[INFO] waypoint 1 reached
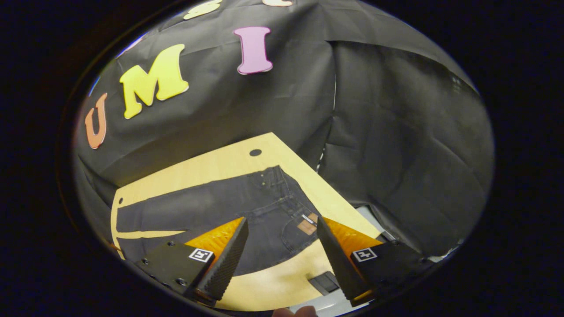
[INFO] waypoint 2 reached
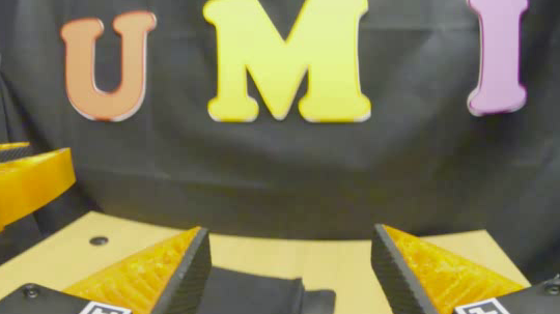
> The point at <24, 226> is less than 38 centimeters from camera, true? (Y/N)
N
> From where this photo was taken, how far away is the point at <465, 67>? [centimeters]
about 59.8 centimeters
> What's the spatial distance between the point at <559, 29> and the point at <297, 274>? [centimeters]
about 89.4 centimeters
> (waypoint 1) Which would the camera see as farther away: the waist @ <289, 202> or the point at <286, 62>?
the point at <286, 62>
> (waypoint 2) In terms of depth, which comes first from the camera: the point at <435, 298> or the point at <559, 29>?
the point at <435, 298>
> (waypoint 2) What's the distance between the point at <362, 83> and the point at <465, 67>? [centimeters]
about 23.0 centimeters
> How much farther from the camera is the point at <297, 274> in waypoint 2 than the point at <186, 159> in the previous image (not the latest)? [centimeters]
11.1 centimeters
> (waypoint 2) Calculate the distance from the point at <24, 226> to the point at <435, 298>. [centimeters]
about 115.7 centimeters
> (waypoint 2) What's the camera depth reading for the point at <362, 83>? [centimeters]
about 64.0 centimeters
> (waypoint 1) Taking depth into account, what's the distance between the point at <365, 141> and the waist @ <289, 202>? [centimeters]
about 70.9 centimeters
